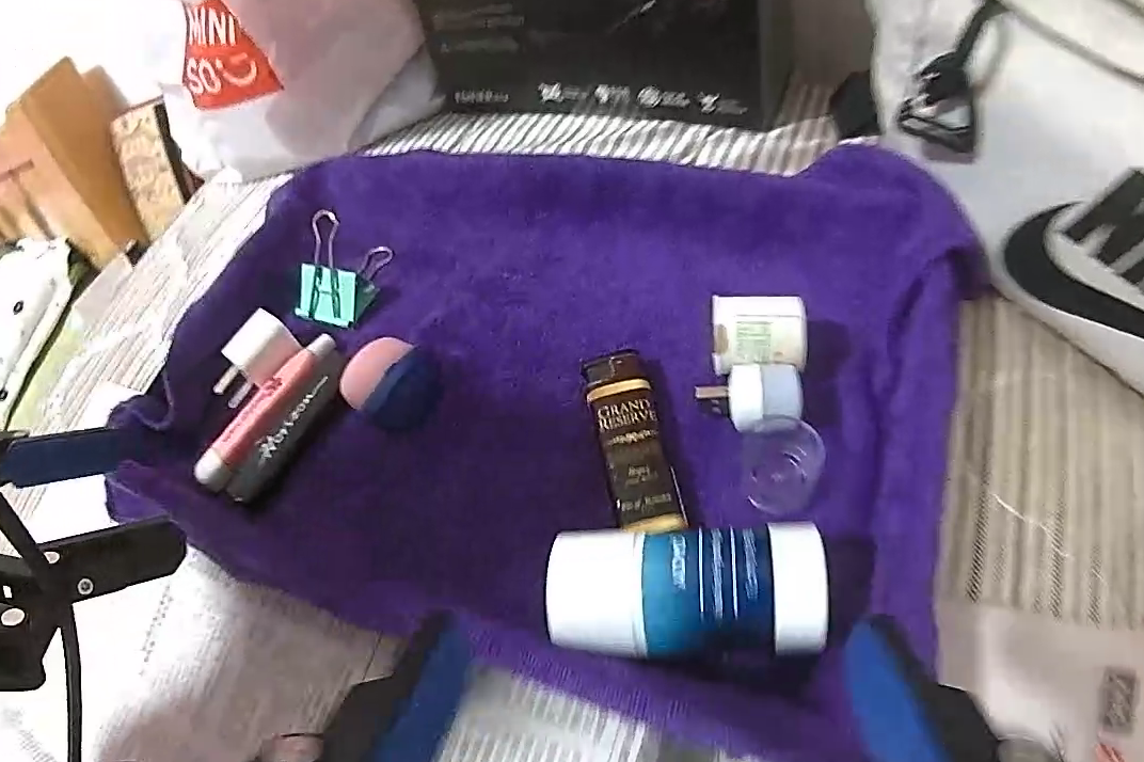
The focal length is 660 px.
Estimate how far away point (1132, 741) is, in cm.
15.5
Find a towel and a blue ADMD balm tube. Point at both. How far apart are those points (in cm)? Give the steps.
Towel: pixel (543, 263), depth ≈ 28.8 cm
Blue ADMD balm tube: pixel (668, 594), depth ≈ 16.9 cm
Gap in the image plane ≈ 13.5 cm
Depth gap = 28.8 − 16.9 = 11.9 cm
Distance = √(gap in the image plane² + depth gap²) = √(13.5² + 11.9²) = 18.0 cm
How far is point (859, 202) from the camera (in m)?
0.24
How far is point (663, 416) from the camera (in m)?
0.24
